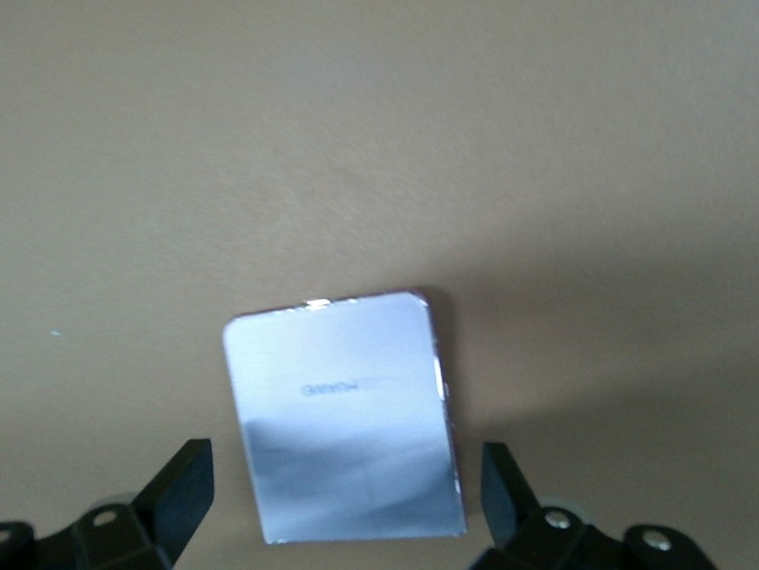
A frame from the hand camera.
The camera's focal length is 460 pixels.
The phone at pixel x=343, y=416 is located 14 mm from the end effector's fingertips.
